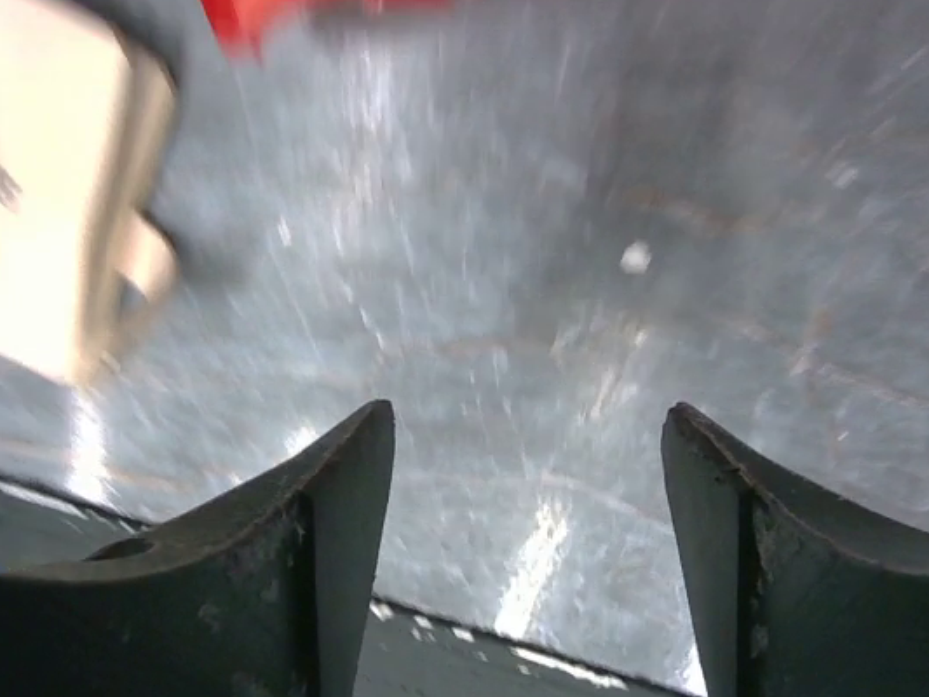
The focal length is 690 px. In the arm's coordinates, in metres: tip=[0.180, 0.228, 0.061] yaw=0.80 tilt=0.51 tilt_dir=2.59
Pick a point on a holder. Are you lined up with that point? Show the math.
Holder: pixel (51, 232)
Where the gripper would land: (548, 331)
Error right in the picture ≈ -0.132 m
Error up in the picture ≈ 0.032 m
Picture right, in the arm's axes = (cos(yaw), sin(yaw)) = (cos(0.80), sin(0.80)) = (0.697, 0.717)
Picture up, in the arm's axes = (-sin(yaw), cos(yaw)) = (-0.717, 0.697)
Move = error right × picture right + error up × picture up = -0.132 × (0.697, 0.717) + 0.032 × (-0.717, 0.697) = (-0.115, -0.072) m
Goal = tip + move = (0.180, 0.228) + (-0.115, -0.072) = (0.065, 0.156) m
Length of the move = √((-0.115)² + (-0.072)²) = 0.136 m
Lined up (within 0.02 m)? 0.136 ≥ 0.02, so no
